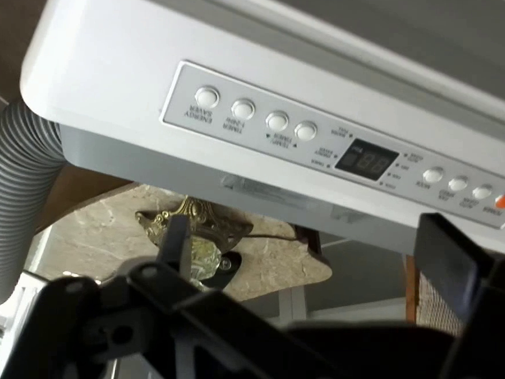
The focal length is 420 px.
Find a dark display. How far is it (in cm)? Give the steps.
Position in the image: (366, 159)
Edges: (361, 176), (372, 143)
Apparent size = sqrt((372 - 361)^2 + (176 - 143)^2) = 35 px
True size: about 2.7 cm
Depth = focal length * true size / apparent size = 420 * 2.7 / 35 = 32.4 cm
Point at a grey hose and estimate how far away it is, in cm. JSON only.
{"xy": [7, 205], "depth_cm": 75.5}
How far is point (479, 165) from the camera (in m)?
0.33
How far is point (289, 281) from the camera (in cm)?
107.9
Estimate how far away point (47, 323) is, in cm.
9.4
